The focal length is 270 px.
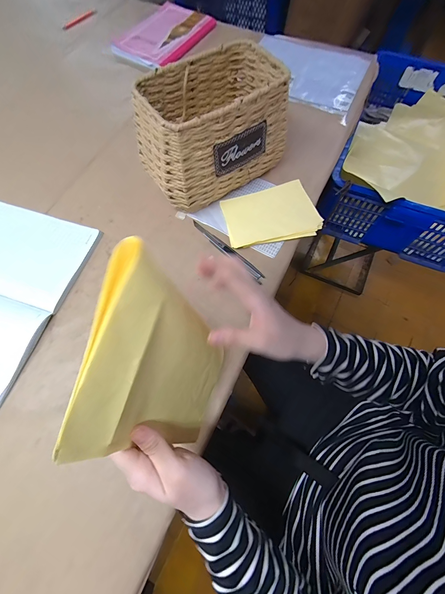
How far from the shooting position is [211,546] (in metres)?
0.245

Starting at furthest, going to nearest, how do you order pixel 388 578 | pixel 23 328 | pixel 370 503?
1. pixel 23 328
2. pixel 370 503
3. pixel 388 578

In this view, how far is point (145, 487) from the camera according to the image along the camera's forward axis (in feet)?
0.741

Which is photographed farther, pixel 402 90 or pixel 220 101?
pixel 402 90

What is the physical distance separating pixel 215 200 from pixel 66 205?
29.4cm

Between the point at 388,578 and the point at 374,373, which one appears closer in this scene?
the point at 388,578

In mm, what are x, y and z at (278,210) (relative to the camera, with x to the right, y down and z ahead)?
(107, -165, 518)

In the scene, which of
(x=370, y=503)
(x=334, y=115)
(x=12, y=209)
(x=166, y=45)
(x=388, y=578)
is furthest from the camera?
(x=166, y=45)

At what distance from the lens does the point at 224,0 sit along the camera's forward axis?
5.375ft

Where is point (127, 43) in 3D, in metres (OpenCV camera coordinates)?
(-0.243, -0.649, 0.696)

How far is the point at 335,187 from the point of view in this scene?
2.191 ft

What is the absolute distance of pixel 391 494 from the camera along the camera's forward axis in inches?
11.74

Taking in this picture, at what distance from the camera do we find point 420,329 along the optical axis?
122.6 centimetres

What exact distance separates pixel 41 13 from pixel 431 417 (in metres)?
1.297

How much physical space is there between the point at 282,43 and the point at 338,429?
0.965 m

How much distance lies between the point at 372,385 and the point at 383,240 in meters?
0.552

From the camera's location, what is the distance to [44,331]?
1.439 feet

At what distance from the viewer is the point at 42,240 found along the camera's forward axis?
49.7cm

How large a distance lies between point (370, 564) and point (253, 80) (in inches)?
27.04

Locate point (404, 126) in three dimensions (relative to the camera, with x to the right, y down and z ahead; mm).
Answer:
(608, -568, 908)

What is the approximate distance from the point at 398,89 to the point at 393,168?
16.09 inches

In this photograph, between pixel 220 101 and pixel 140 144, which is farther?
pixel 220 101

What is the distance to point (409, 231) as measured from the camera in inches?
27.20
